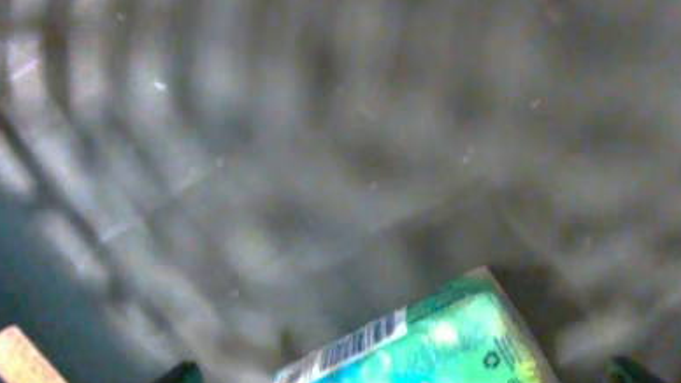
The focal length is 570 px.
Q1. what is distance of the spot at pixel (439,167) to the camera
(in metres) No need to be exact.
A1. 0.17 m

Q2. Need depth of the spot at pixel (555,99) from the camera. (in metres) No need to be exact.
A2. 0.16 m

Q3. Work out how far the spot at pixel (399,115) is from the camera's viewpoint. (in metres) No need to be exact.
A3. 0.16 m

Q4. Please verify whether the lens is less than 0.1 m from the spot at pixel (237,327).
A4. no

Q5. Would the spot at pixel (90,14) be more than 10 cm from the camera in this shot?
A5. yes

